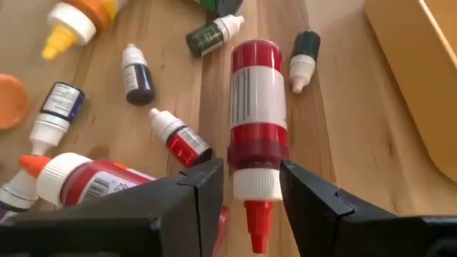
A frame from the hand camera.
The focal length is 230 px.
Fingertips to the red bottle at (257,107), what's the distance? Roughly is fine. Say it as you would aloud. three centimetres
